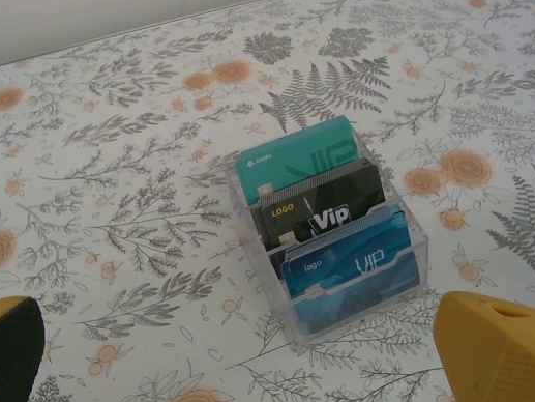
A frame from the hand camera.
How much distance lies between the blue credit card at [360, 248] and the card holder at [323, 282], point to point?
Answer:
I'd say 3.3 cm.
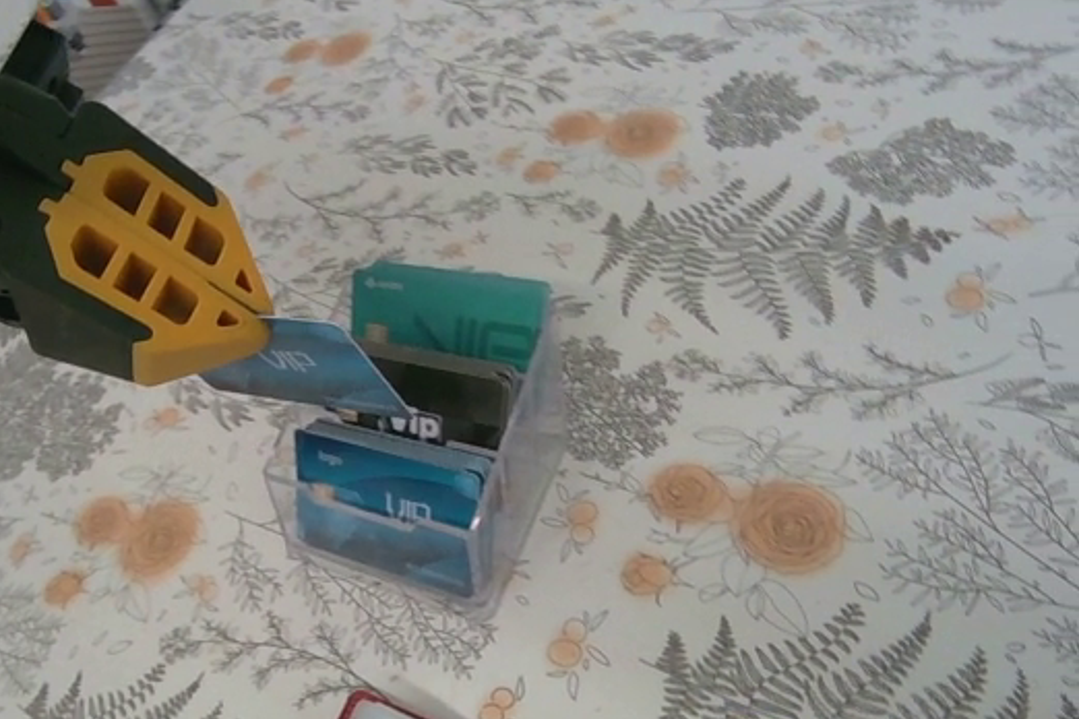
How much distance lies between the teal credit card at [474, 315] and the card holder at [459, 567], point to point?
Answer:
I'd say 10.3 cm.
